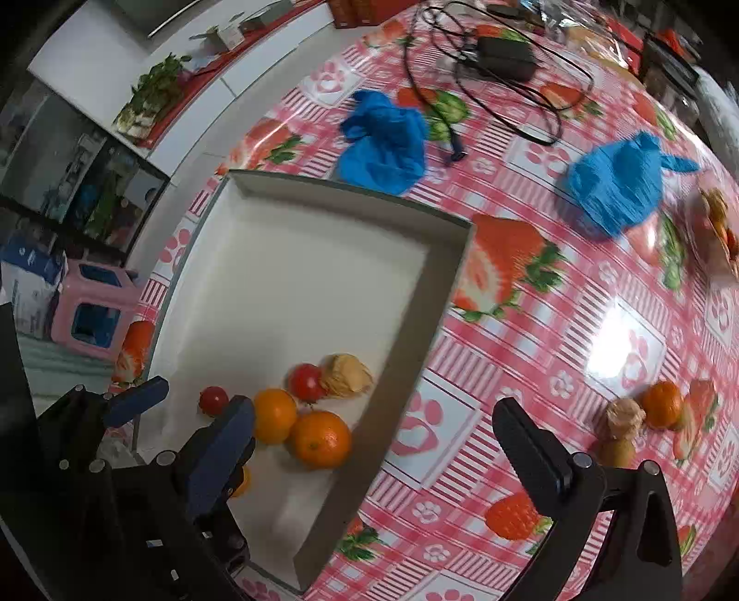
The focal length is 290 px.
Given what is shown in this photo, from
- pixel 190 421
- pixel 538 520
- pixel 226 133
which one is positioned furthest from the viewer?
pixel 226 133

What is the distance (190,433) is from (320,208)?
230mm

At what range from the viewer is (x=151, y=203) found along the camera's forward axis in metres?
1.006

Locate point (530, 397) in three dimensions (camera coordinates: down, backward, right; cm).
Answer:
(5.4, -16.2, 10.4)

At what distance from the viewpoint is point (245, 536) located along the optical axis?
0.177m

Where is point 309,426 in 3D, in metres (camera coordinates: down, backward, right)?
(0.066, -0.160, -0.038)

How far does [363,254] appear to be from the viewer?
0.662 ft

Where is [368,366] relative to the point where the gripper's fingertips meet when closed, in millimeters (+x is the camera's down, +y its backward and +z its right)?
(-3, -57, -4)

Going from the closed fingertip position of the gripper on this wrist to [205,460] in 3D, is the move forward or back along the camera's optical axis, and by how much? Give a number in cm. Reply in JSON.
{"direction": "back", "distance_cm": 6.4}

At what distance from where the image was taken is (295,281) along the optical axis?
20.9 centimetres

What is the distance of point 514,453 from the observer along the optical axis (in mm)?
85

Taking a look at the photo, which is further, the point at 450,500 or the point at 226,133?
the point at 226,133

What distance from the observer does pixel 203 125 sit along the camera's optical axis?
3.283 ft

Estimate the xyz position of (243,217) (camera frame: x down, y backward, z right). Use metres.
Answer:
(-0.090, -0.234, -0.119)

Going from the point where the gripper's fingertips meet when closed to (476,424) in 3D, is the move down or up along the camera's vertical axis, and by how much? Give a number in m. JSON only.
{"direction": "down", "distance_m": 0.033}

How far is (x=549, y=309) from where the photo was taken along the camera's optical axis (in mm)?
170

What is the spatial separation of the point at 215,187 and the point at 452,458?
30.3cm

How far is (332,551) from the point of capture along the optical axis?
14.2 cm

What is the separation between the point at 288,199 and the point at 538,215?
0.204 m

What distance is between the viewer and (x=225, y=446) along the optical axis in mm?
79

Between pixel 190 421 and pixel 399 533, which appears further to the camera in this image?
pixel 190 421

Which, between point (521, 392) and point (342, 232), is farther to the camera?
point (342, 232)

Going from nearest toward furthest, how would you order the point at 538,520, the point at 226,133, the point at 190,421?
the point at 538,520, the point at 190,421, the point at 226,133

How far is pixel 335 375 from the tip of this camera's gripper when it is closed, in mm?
42

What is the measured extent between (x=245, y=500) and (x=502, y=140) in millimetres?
380

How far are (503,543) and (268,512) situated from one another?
18.3 centimetres

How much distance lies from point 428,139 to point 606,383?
244mm
